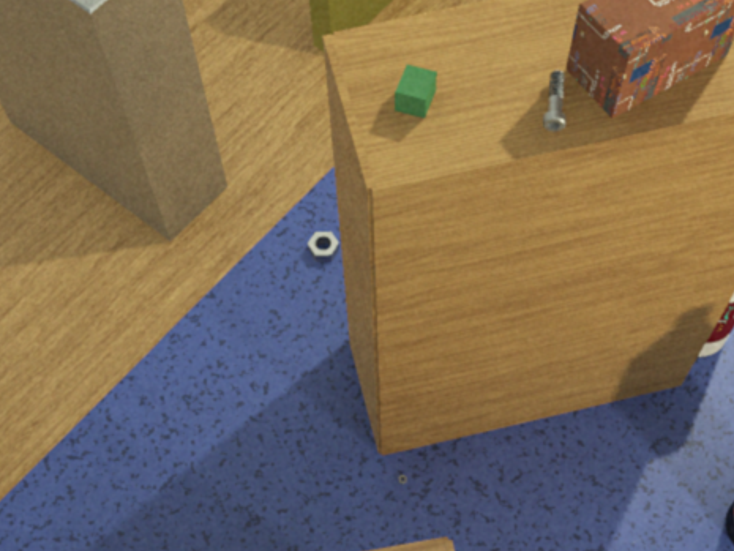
the nut near (327, 253) compared to the block near (415, 90), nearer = block
the spot at (733, 507) distance from lens (feet) = 4
farther one between the spot at (472, 38) and the spot at (502, 438) = spot at (502, 438)
estimated depth of the spot at (703, 302) (feet) = 4
measured depth of the spot at (725, 523) (feet) = 4
depth reading for the spot at (384, 431) (feet) = 4
